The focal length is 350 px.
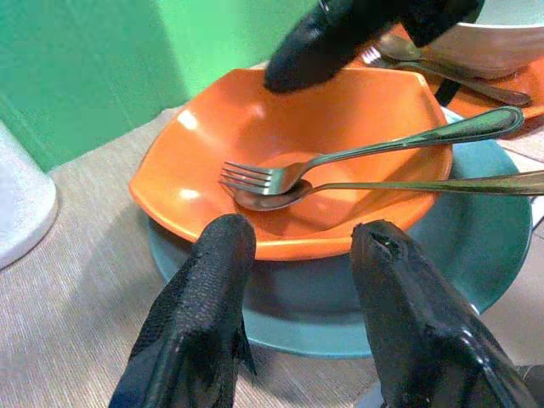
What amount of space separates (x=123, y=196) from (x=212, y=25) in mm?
205

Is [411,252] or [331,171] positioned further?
[331,171]

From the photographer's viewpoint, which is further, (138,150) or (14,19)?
(138,150)

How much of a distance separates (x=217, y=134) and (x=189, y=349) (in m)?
0.214

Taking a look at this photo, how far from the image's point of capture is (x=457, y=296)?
65 millimetres

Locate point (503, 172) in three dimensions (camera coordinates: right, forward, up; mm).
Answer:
(141, 210, 21)

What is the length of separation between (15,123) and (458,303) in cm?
34.7

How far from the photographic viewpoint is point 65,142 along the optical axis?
1.049ft

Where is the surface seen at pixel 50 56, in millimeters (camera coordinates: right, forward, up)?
(-182, 282, 123)

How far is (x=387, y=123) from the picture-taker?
0.226m

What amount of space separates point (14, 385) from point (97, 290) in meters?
0.061

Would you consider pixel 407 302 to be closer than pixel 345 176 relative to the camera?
Yes

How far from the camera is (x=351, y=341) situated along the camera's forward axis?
0.149 meters

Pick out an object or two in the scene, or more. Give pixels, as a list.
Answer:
- bowl (339, 110)

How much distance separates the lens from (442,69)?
32.3cm

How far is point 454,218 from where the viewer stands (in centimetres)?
20.8

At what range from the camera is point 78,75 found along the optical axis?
0.989 ft

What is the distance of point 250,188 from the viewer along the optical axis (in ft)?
0.765
